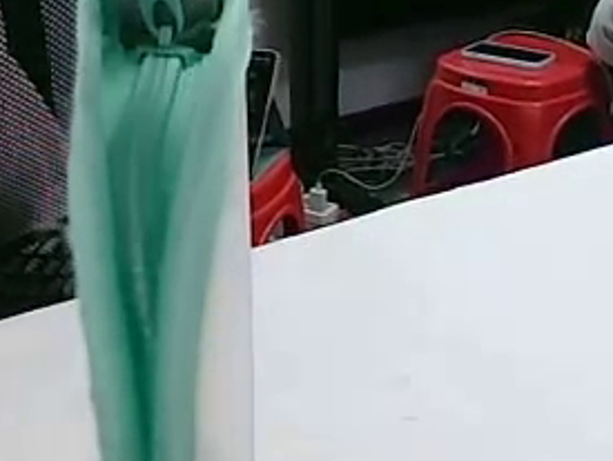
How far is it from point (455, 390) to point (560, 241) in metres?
0.140

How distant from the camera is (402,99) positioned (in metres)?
2.586

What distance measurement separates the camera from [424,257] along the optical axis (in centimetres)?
50.4

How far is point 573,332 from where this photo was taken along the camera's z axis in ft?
1.482

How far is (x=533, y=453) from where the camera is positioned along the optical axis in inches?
15.17

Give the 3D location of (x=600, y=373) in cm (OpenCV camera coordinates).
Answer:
(12.1, 6.0, 42.9)

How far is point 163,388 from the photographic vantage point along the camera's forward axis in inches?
5.11

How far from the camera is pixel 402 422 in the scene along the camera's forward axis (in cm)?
39.6

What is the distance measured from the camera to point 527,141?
1988 millimetres

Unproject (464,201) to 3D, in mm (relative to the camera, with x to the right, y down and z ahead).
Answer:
(84, -15, 553)

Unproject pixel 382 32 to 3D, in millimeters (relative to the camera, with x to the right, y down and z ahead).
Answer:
(178, -473, 2506)

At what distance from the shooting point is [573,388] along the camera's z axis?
0.419 metres

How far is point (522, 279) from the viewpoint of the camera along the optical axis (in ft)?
1.594
